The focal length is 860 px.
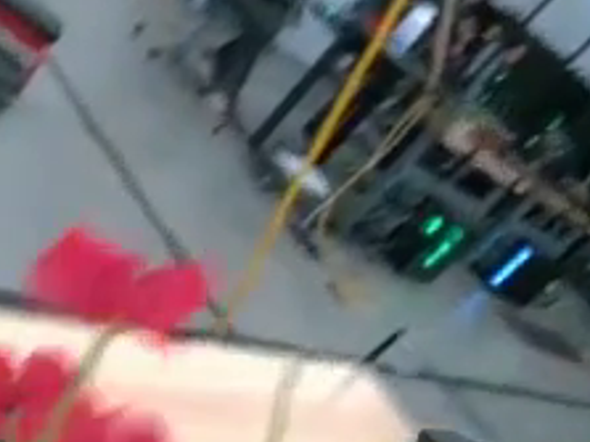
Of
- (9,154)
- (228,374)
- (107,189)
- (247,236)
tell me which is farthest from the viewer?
(247,236)

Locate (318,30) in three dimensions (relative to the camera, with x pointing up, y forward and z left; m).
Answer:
(1.154, 5.510, -0.116)

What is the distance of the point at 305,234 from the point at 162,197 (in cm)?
109.4

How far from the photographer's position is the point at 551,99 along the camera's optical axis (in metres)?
5.185

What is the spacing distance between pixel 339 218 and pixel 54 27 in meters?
2.152

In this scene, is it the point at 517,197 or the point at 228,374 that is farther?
the point at 517,197

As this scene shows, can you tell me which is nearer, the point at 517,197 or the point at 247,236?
the point at 247,236

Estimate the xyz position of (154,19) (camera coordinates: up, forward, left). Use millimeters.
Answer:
(1267, 5500, 899)

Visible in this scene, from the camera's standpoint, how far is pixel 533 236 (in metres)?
5.277

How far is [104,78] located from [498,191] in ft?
7.234

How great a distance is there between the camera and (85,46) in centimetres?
448.8

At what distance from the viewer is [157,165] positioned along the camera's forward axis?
12.756 ft

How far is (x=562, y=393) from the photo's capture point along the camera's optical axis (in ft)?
16.400

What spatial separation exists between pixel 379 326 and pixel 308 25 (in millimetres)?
2194

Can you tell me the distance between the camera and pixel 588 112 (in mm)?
5187

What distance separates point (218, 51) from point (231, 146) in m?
0.776

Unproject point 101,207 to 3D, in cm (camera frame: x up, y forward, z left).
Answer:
(5.2, 313.7, 71.7)

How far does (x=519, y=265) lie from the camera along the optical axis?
531.2 centimetres

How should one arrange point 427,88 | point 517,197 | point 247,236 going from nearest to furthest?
point 247,236 → point 427,88 → point 517,197

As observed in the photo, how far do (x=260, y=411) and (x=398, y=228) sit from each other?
4.568 metres

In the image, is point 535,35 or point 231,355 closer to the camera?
point 231,355

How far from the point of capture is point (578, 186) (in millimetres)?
5230

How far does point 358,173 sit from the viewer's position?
15.922ft
